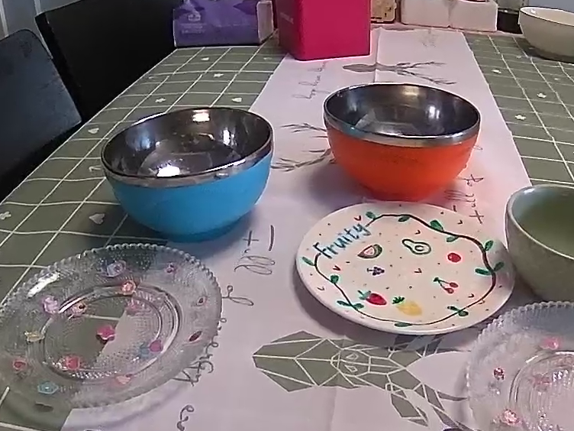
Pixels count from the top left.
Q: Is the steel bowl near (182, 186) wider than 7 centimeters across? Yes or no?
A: yes
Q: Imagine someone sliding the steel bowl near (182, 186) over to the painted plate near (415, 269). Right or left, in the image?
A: right
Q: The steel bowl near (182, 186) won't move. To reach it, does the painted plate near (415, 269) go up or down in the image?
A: up
